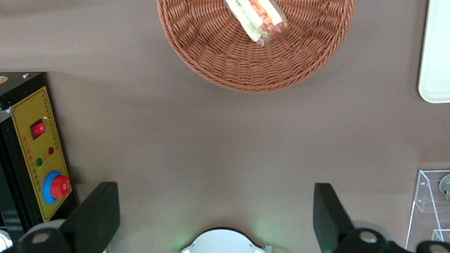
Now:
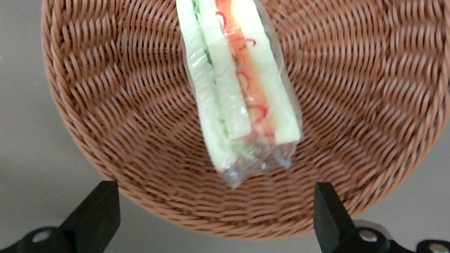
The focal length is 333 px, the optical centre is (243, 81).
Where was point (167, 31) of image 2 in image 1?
[212, 0]
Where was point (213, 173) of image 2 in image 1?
[255, 66]
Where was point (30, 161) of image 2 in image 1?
[161, 91]
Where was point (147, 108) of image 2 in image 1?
[213, 42]
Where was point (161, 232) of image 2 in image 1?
[238, 109]
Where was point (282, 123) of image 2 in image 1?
[273, 17]
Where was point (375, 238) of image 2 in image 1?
on the gripper
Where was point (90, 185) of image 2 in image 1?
[194, 94]
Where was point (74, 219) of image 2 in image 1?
on the gripper
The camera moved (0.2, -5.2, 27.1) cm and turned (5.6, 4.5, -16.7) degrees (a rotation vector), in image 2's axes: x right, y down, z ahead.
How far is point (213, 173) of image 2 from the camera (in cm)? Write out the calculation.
In image 1: (255, 66)
Lens distortion: small
Without the rotation = (255, 66) rotated by (-5.6, -4.5, 16.7) degrees = (228, 98)
Disparity in y = 98 − 173 = -75 px
Pixels from centre = 98 − 81 = 17 px
Depth = (focal length × move down − pixels from centre × move ahead) / disparity = (333 × (-5.2) − 17 × 27.1) / (-75) = (-1731.6 − 460.7) / (-75) = -2192.3 / (-75) = 29.2 cm
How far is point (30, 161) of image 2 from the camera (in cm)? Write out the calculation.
In image 1: (161, 91)
Lens distortion: small
Without the rotation = (161, 91) rotated by (-5.6, -4.5, 16.7) degrees = (128, 95)
Disparity in x = 128 − 30 = 98 px
Pixels from centre = 128 − 243 = -115 px
Depth = (focal length × move right − pixels from centre × move ahead) / disparity = (333 × 0.2 − (-115) × 27.1) / 98 = (66.6 − (-3116.5)) / 98 = 3183.1 / 98 = 32.5 cm
